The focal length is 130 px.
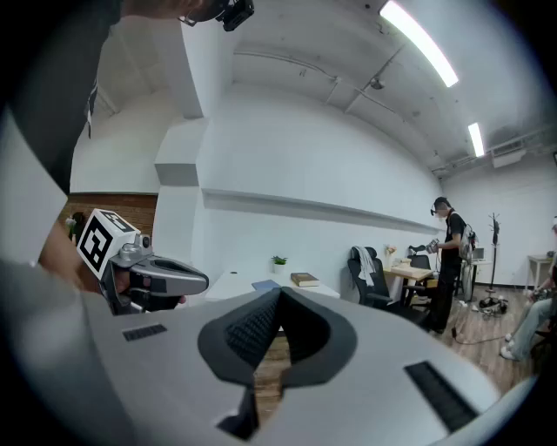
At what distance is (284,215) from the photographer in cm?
137.1

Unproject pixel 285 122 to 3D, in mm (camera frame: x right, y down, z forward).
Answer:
(41, -1179, 1318)

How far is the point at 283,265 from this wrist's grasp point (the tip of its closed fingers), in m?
1.17

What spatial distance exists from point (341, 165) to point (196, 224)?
166.7 cm

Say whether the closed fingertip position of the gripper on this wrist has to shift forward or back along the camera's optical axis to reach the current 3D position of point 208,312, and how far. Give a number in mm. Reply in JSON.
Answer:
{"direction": "back", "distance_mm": 43}

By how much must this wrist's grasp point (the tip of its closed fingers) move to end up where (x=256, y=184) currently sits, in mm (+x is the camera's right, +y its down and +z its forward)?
(-225, -412, 1066)

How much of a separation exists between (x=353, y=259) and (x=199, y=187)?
5.776ft

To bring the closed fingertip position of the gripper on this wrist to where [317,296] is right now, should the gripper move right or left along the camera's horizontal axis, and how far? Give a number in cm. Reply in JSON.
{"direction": "right", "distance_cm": 3.4}

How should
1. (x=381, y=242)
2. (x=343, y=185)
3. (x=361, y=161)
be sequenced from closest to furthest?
(x=343, y=185), (x=361, y=161), (x=381, y=242)

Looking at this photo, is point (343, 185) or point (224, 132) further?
point (343, 185)

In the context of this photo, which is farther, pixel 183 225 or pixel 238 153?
pixel 238 153

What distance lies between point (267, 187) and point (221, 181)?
0.43 meters

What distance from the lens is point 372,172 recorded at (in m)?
1.55

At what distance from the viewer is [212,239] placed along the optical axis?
1189 mm

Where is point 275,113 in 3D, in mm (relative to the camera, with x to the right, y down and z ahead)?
(-72, -1308, 1304)

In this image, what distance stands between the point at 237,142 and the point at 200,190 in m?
0.60

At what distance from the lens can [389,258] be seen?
61.34 inches

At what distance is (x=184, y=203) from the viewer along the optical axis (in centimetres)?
98.5

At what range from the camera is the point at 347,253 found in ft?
4.92

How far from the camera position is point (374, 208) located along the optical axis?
1483 mm

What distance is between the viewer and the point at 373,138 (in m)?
1.68

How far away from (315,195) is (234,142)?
0.98 meters

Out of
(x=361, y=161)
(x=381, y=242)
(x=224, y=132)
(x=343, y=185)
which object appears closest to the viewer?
(x=224, y=132)

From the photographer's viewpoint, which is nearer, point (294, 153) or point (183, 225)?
point (183, 225)

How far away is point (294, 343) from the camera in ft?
0.26

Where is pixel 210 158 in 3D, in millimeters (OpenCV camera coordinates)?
(-681, -623, 1094)

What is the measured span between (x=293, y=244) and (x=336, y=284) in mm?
738
